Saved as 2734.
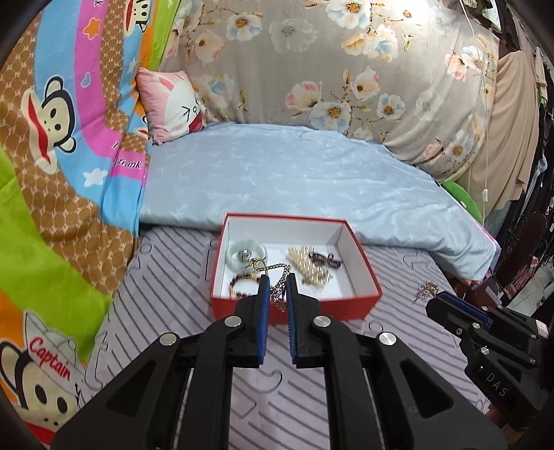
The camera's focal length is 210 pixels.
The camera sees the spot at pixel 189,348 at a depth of 6 centimeters.
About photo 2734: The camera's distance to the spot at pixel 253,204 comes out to 46 centimeters.
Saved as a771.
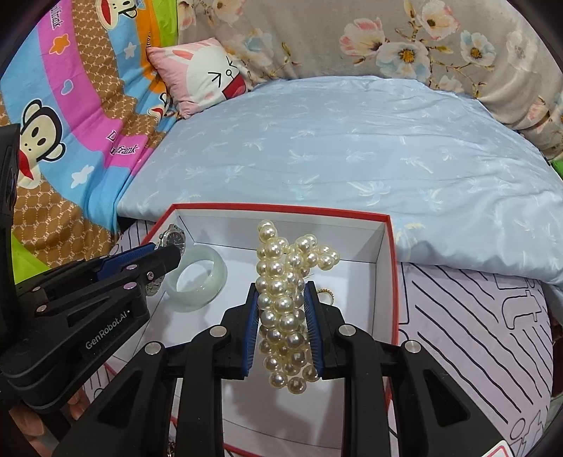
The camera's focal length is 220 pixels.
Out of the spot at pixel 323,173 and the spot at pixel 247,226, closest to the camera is the spot at pixel 247,226.
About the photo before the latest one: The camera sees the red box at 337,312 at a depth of 27 centimeters.
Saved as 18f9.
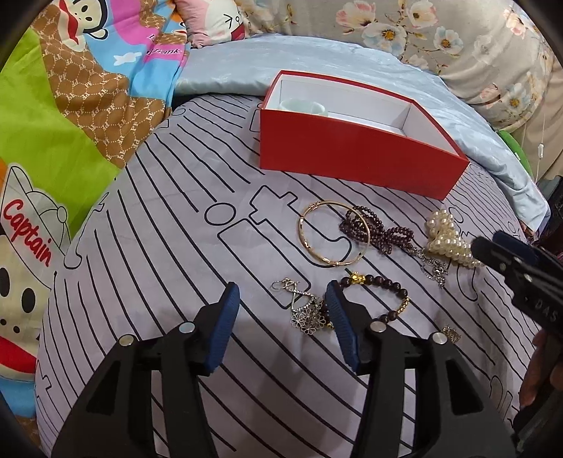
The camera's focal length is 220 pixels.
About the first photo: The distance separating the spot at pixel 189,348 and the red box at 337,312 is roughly 25 centimeters.
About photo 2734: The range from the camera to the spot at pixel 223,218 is 40 centimeters.
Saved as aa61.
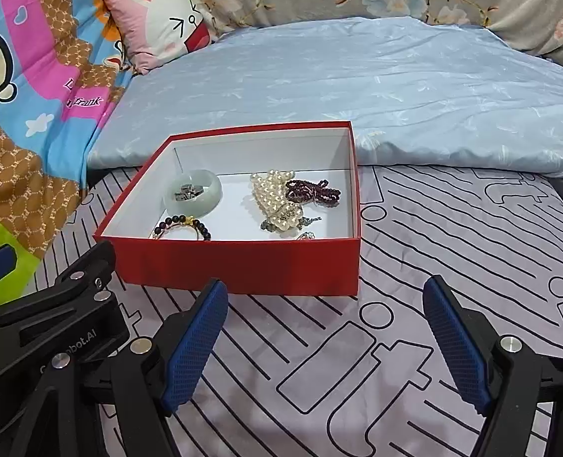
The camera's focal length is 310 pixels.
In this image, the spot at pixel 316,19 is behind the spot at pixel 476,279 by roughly 67 centimeters.
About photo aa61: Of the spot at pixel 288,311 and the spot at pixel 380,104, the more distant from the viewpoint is the spot at pixel 380,104.
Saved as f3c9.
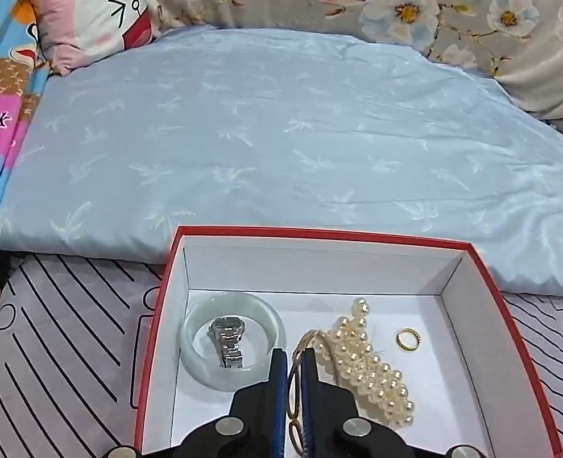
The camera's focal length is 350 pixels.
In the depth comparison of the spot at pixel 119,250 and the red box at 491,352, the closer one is the red box at 491,352.
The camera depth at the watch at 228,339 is 22 centimeters.
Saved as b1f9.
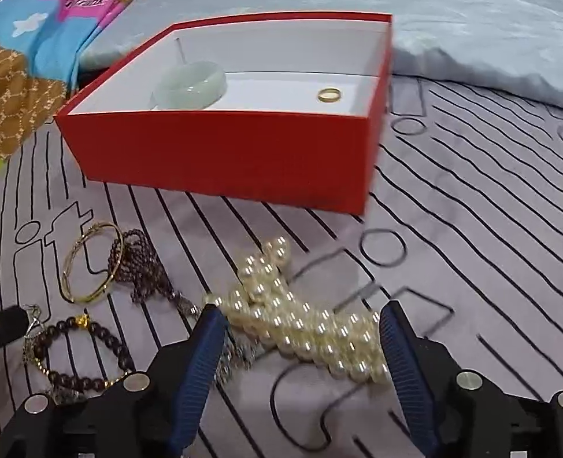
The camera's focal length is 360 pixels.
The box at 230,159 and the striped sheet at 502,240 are 16 centimeters apart.
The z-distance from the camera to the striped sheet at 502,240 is 18 centimeters.
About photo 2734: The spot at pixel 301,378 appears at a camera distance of 21 centimeters.
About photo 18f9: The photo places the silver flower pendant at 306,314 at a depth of 14 centimeters.
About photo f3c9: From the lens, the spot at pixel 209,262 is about 25 centimeters away.
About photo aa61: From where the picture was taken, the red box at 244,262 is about 22 centimeters away.
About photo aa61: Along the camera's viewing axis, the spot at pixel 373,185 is 33 centimeters out.
